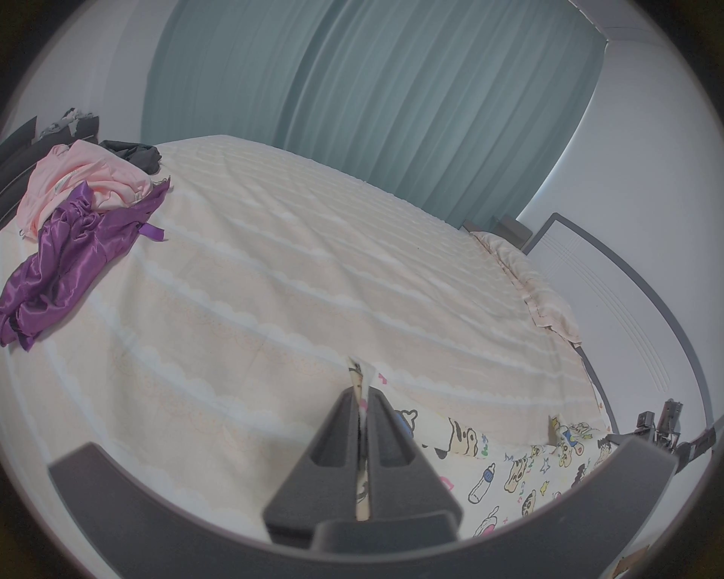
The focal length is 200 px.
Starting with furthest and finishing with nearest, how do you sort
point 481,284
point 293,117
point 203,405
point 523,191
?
point 523,191
point 293,117
point 481,284
point 203,405

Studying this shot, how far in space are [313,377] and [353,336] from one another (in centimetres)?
6.6

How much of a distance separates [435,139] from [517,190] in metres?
0.754

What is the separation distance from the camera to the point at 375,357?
8.02 inches

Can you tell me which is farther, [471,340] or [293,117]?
[293,117]

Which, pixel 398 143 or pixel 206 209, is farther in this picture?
pixel 398 143

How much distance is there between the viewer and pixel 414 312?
0.288 metres

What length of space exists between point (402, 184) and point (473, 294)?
101.2 centimetres

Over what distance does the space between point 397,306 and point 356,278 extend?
0.239ft

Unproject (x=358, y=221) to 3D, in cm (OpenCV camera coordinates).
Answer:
(-0.5, -16.5, 46.1)

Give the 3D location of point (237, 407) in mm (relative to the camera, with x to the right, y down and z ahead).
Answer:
(-93, 89, 119)

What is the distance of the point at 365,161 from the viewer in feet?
3.578

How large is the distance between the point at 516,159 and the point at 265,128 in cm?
170.4

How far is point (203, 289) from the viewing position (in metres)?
0.173

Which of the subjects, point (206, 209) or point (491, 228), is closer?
point (206, 209)

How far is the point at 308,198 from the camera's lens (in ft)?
1.475

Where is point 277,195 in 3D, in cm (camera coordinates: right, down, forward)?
(-19.1, -21.7, 40.2)

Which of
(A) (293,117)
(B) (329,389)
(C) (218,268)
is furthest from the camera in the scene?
(A) (293,117)

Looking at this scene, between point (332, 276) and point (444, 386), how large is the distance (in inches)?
7.98

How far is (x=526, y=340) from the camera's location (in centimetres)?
38.6

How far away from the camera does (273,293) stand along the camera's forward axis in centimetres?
20.9

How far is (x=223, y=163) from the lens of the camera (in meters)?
0.437

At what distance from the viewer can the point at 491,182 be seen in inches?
44.16
